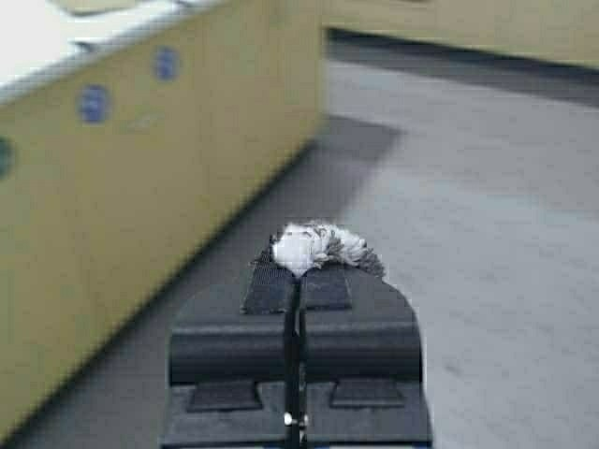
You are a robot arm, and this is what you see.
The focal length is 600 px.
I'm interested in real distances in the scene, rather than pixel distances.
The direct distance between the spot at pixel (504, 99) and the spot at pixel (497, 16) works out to 0.55 m.
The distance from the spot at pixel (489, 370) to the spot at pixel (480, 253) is 0.49 m.
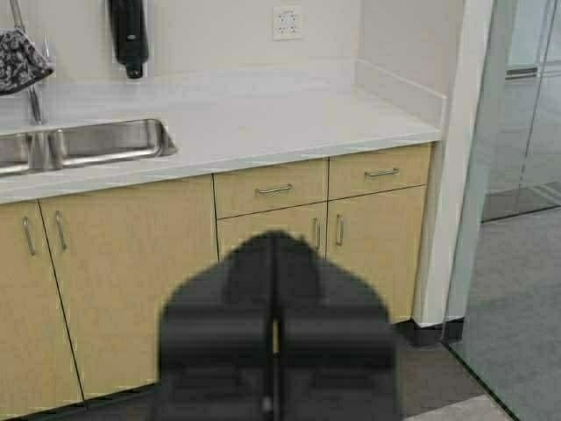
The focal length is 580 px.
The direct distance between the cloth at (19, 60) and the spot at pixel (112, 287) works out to 0.68 m.
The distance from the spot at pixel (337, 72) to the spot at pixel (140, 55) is 0.68 m.
